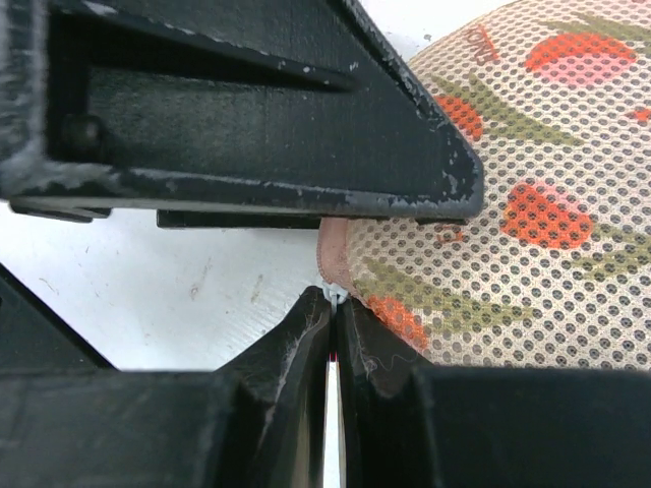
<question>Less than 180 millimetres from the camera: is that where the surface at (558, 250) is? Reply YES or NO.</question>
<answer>YES</answer>
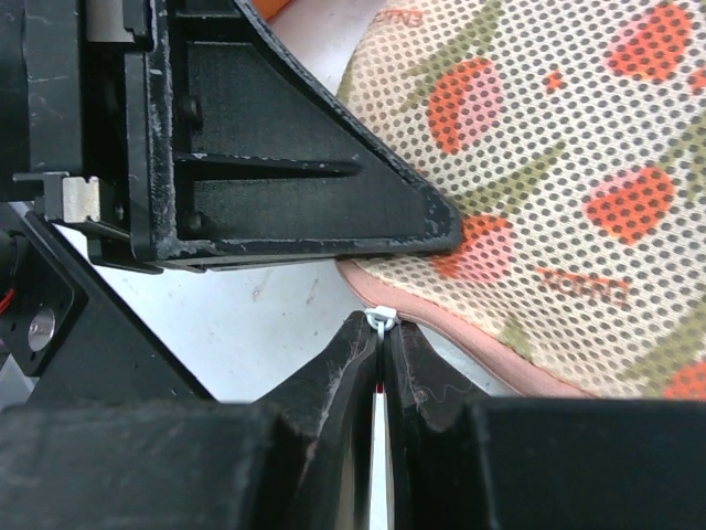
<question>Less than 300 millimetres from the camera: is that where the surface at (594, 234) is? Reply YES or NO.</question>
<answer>YES</answer>
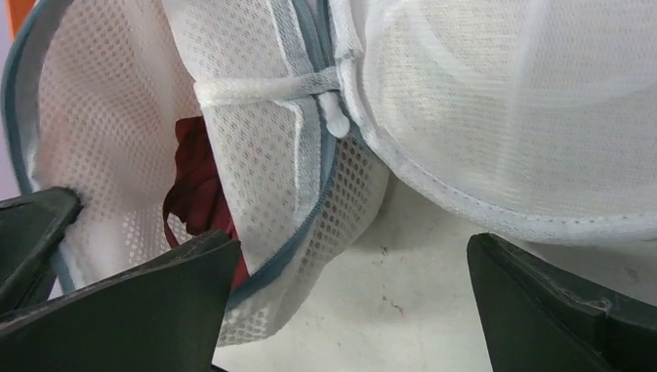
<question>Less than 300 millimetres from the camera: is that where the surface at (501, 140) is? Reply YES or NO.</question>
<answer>YES</answer>
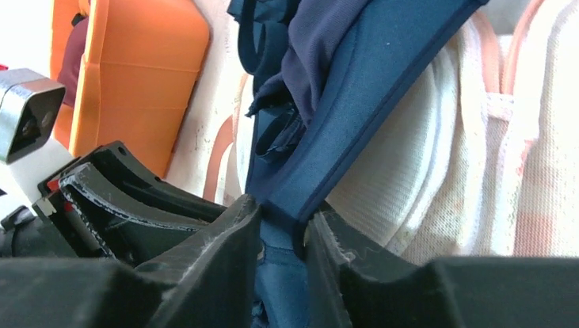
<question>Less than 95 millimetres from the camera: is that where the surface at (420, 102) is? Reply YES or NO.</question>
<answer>NO</answer>
